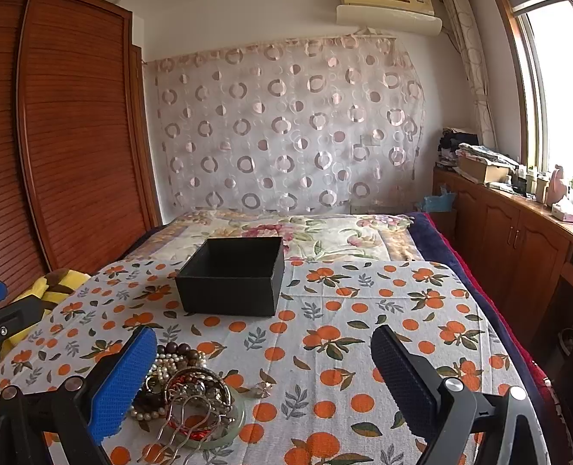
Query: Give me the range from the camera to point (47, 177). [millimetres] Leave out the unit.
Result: 671
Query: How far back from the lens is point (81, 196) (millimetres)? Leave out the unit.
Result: 870
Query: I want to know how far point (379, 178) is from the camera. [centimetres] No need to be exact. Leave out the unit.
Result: 207
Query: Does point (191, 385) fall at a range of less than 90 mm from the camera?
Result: nope
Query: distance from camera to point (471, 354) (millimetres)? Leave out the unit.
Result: 221
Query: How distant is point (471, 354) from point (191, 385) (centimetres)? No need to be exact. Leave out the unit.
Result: 29
